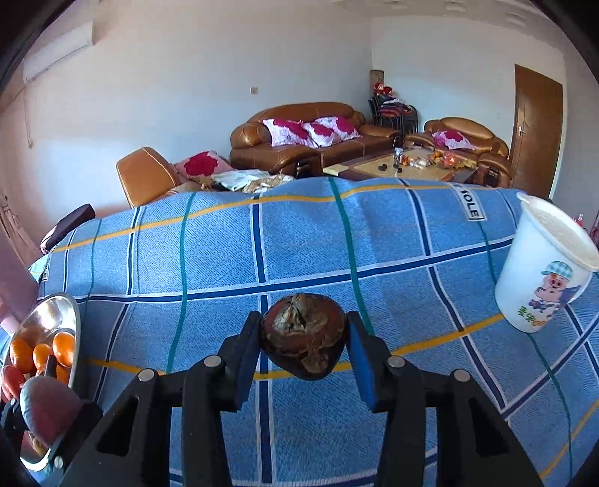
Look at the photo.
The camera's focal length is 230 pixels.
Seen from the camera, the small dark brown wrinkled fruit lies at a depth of 10 cm.
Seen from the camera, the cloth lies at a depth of 20 cm.
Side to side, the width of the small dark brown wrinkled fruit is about 4 cm.
